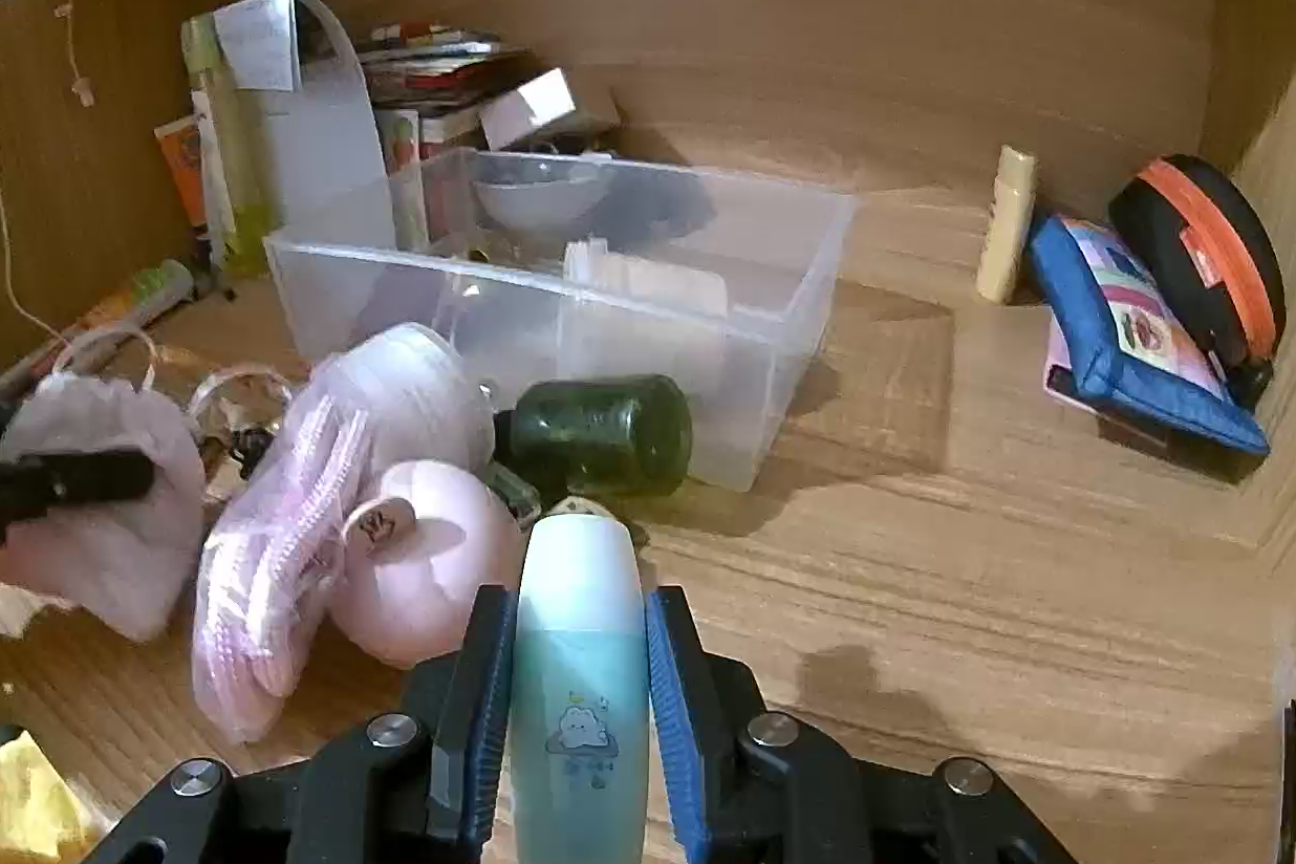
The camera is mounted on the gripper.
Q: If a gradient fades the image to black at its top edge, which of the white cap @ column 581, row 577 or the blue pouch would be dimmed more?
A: The blue pouch.
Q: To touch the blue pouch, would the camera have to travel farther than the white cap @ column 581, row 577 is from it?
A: Yes.
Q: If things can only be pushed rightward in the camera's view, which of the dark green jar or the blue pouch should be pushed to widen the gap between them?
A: The blue pouch.
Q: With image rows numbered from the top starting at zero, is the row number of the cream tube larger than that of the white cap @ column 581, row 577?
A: No.
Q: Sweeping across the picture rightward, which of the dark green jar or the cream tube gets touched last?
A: The cream tube.
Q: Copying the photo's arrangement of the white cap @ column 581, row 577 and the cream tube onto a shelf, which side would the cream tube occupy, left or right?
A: Right.
